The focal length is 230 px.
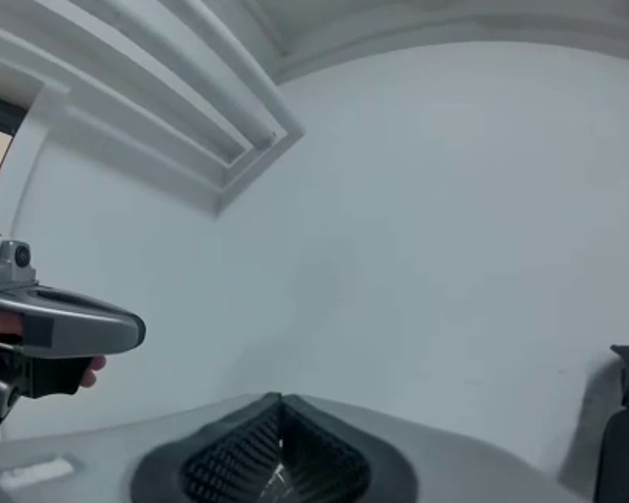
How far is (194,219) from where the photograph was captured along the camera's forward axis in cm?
124.2

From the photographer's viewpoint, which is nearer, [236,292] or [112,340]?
[112,340]

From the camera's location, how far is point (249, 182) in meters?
1.305

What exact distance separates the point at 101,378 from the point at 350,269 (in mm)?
1191

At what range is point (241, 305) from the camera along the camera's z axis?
1081 millimetres

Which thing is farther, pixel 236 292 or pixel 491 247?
pixel 236 292

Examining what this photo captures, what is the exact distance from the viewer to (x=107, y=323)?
107mm

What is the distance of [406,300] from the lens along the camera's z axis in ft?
2.600

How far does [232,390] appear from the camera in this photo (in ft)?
3.153

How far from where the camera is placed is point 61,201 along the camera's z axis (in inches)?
24.22

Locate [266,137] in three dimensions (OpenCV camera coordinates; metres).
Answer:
(-0.261, -0.668, 1.296)

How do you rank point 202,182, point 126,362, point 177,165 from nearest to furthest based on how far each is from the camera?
1. point 126,362
2. point 177,165
3. point 202,182

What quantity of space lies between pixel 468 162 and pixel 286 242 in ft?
2.676

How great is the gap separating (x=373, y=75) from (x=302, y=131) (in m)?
0.503

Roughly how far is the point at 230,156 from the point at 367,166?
922mm

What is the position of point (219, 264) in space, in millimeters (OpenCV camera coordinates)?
(-521, 67, 1227)

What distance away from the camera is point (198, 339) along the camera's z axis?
114.9cm

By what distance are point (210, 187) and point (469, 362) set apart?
1.528 metres

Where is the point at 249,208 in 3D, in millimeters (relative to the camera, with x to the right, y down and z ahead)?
(-349, -238, 1244)

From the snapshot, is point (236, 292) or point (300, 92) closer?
point (236, 292)

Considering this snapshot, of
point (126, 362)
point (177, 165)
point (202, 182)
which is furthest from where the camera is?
point (202, 182)

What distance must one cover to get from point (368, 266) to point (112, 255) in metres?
1.091

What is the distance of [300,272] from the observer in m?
0.998
